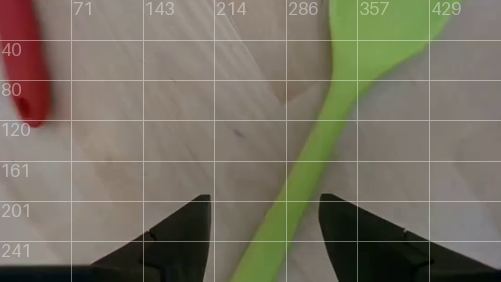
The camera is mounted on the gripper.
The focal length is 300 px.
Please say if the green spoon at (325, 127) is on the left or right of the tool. right
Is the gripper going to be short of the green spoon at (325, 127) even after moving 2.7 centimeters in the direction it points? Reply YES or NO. NO
